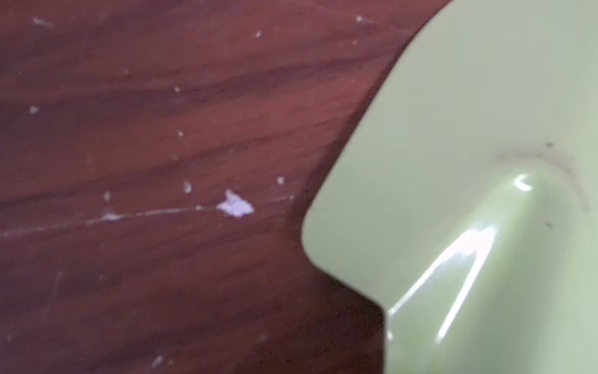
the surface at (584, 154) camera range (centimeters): 8.9
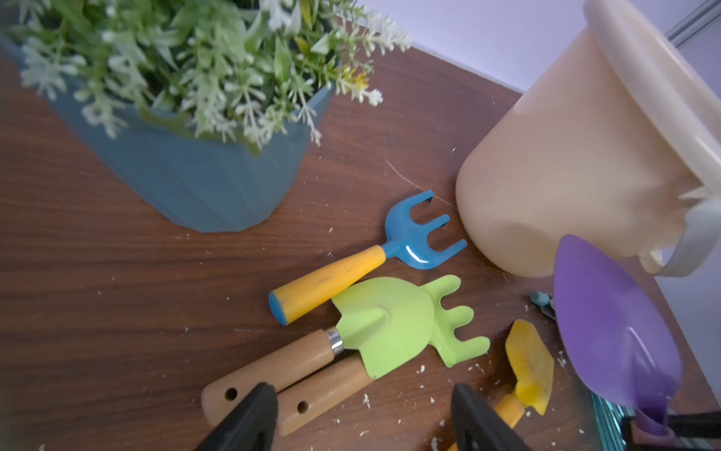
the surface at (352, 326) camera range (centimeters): 19.6
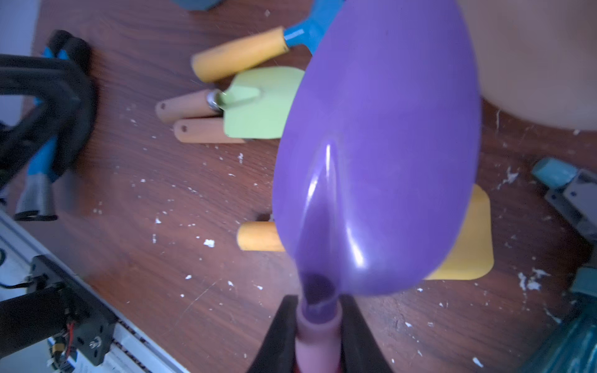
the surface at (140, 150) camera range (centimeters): 27.8
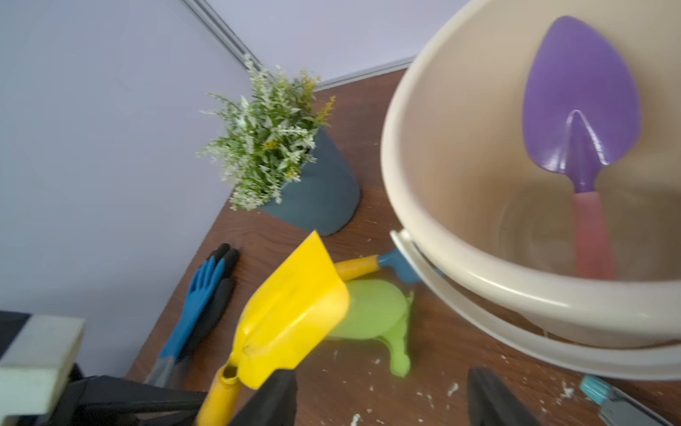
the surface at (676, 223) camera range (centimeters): 20.7
